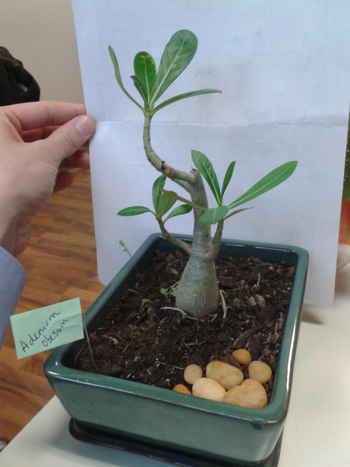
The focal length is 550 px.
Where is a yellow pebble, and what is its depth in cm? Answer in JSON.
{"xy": [247, 395], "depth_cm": 34.1}
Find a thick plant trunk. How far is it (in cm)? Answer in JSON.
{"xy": [202, 244], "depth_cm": 40.4}
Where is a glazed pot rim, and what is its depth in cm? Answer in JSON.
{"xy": [182, 399], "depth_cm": 32.4}
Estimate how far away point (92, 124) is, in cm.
49.0
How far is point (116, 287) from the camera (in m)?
0.435
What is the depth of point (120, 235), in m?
0.536
